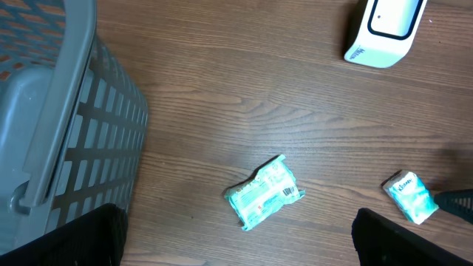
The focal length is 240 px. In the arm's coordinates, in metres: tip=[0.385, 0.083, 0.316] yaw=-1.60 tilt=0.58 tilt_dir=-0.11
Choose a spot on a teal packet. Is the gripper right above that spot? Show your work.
Teal packet: at (256, 198)
Going straight down, the gripper lands at: (228, 175)
Gap right in the picture ≈ 0.045 m
Gap up in the picture ≈ -0.035 m
Picture right, in the arm's axes = (cos(yaw), sin(yaw)) = (cos(-1.60), sin(-1.60)) = (-0.029, -1.000)
Picture up, in the arm's axes = (-sin(yaw), cos(yaw)) = (1.000, -0.029)
Move = gap right × picture right + gap up × picture up = 0.045 × (-0.029, -1.000) + (-0.035) × (1.000, -0.029) = (-0.036, -0.044) m
Goal = tip + move = (0.385, 0.083) + (-0.036, -0.044) = (0.349, 0.039) m
Length of the move = √((-0.036)² + (-0.044)²) = 0.057 m
Lined up (within 0.02 m)? 0.057 ≥ 0.02, so no
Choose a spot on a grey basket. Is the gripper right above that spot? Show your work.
Grey basket: at (75, 106)
Going straight down, the gripper lands at: (228, 175)
Gap right in the picture ≈ -0.101 m
Gap up in the picture ≈ 0.057 m
Picture right, in the arm's axes = (cos(yaw), sin(yaw)) = (cos(-1.60), sin(-1.60)) = (-0.029, -1.000)
Picture up, in the arm's axes = (-sin(yaw), cos(yaw)) = (1.000, -0.029)
Move = gap right × picture right + gap up × picture up = -0.101 × (-0.029, -1.000) + 0.057 × (1.000, -0.029) = (0.060, 0.099) m
Goal = tip + move = (0.385, 0.083) + (0.060, 0.099) = (0.445, 0.182) m
Length of the move = √(0.060² + 0.099²) = 0.116 m
Lined up (within 0.02 m)? 0.116 ≥ 0.02, so no
